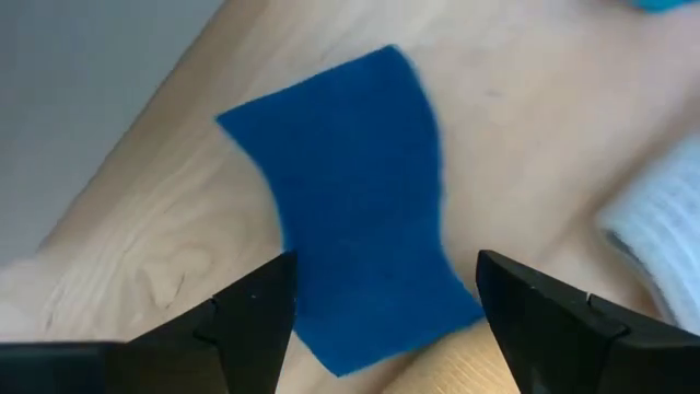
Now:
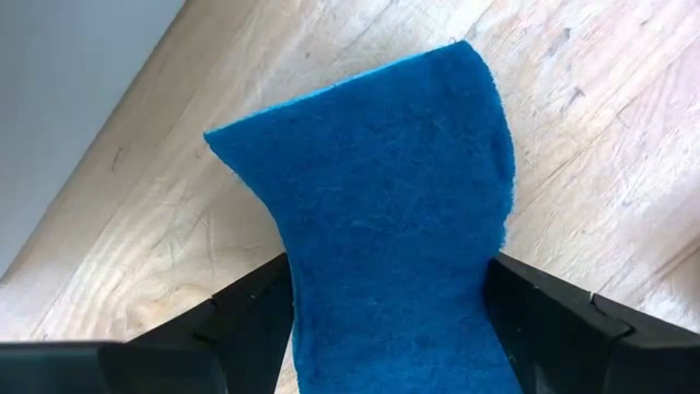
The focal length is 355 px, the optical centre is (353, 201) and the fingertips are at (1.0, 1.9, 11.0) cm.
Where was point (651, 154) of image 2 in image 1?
[554, 138]
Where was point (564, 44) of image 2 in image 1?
[484, 58]
